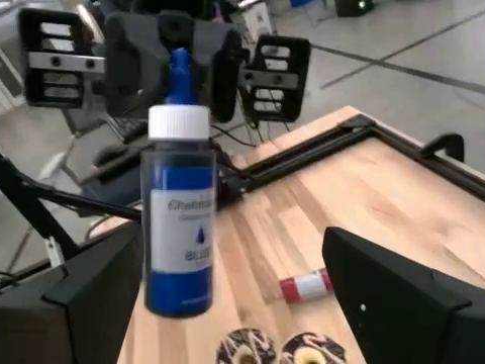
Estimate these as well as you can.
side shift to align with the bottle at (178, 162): 0.8 inches left
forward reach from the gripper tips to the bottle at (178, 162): 1.0 inches
